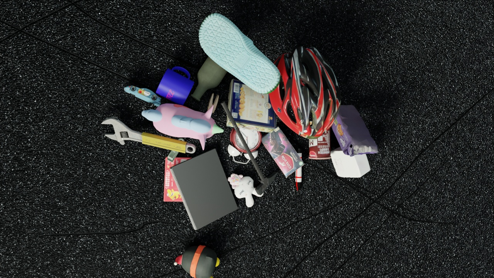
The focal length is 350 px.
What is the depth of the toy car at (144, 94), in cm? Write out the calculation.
Endpoints: (124, 87), (160, 103)
Real size ≈ 11.4 cm
Apparent size = √((160 - 124)² + (103 - 87)²) = 39 px
Distance from the camera = focal length × real size / apparent size = 350 × 11.4 / 39 = 102.3 cm
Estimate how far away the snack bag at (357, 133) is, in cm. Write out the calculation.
Endpoints: (341, 105), (367, 153)
Real size ≈ 17.2 cm
Apparent size = √((367 - 341)² + (153 - 105)²) = 55 px
Distance from the camera = focal length × real size / apparent size = 350 × 17.2 / 55 = 109.5 cm
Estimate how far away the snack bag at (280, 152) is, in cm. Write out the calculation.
Endpoints: (268, 133), (295, 171)
Real size ≈ 14.8 cm
Apparent size = √((295 - 268)² + (171 - 133)²) = 47 px
Distance from the camera = focal length × real size / apparent size = 350 × 14.8 / 47 = 110.2 cm
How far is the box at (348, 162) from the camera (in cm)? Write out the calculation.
Endpoints: (332, 163), (369, 163)
Real size ≈ 11.9 cm
Apparent size = 369 - 332 = 37 px
Distance from the camera = focal length × real size / apparent size = 350 × 11.9 / 37 = 112.6 cm
